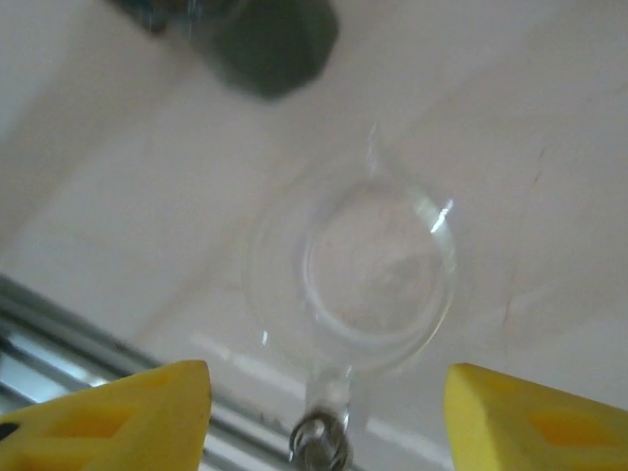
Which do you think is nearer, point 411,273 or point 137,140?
point 411,273

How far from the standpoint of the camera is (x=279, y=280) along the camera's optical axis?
0.875 feet

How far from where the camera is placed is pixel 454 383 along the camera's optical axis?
0.09 metres

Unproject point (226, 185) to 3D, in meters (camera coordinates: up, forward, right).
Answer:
(0.034, 0.282, -0.059)

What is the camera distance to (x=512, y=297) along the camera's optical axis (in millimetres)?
231

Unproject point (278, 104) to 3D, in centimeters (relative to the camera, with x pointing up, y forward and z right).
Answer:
(8.7, 27.7, -2.4)

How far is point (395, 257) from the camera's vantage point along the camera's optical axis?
0.819 ft

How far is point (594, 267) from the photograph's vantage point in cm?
22.2

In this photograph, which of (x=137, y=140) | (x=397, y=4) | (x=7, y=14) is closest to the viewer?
(x=397, y=4)

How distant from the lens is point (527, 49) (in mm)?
240

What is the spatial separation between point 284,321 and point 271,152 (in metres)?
0.11

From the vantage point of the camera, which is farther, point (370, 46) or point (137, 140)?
point (137, 140)

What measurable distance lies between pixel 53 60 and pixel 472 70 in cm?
31.5

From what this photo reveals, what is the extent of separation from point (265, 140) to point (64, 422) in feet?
0.75

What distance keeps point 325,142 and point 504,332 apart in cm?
15.5

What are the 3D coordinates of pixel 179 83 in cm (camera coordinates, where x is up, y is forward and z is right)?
(10.9, 29.8, -9.6)

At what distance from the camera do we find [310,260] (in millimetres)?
263

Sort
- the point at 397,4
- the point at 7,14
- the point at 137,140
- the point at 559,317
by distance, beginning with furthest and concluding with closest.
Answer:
the point at 7,14 → the point at 137,140 → the point at 397,4 → the point at 559,317

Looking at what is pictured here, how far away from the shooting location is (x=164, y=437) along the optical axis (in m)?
0.07

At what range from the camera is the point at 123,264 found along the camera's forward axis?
297mm

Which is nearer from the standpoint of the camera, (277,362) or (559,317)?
(559,317)

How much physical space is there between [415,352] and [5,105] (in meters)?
0.37

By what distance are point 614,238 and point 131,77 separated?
333 millimetres
